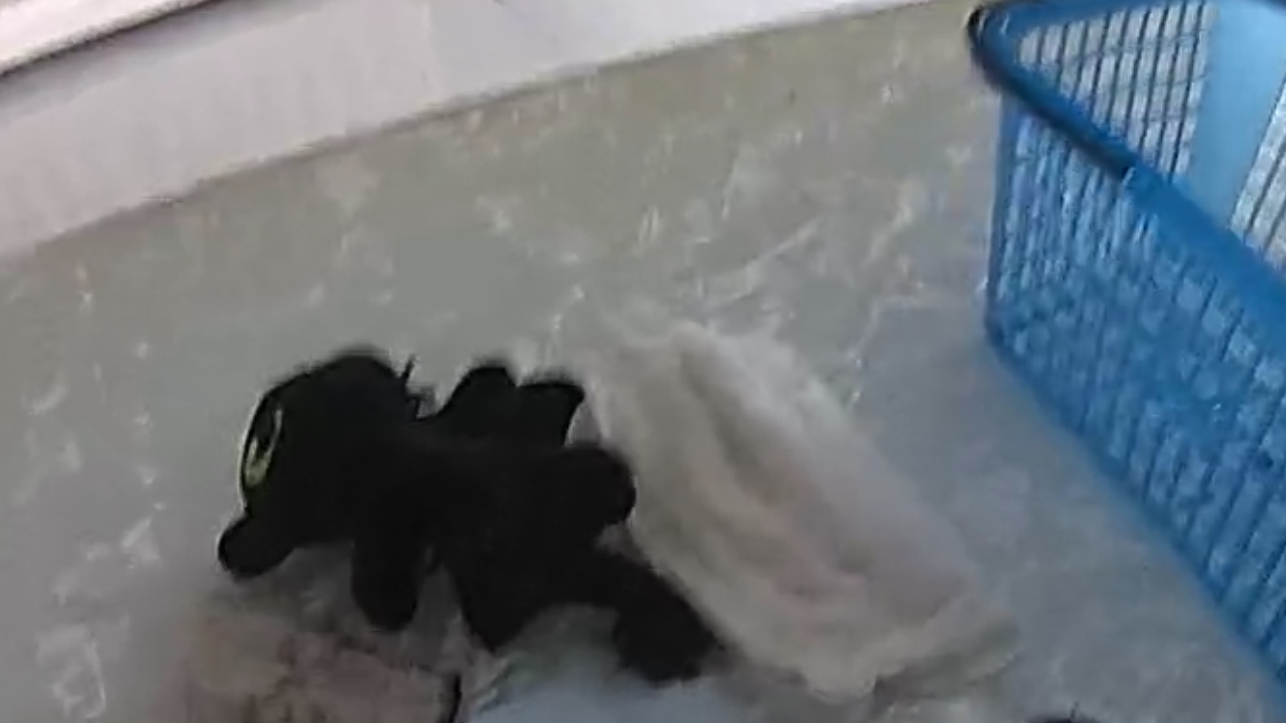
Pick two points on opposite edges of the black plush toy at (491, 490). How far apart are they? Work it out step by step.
Physical span ≈ 8.6 cm
Edge pixels: (464, 629), (516, 370)
Span in pixels = √((516 − 464)² + (629 − 370)²) = 264 px
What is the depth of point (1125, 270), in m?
0.308
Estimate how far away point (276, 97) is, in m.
1.351
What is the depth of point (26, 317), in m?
0.477
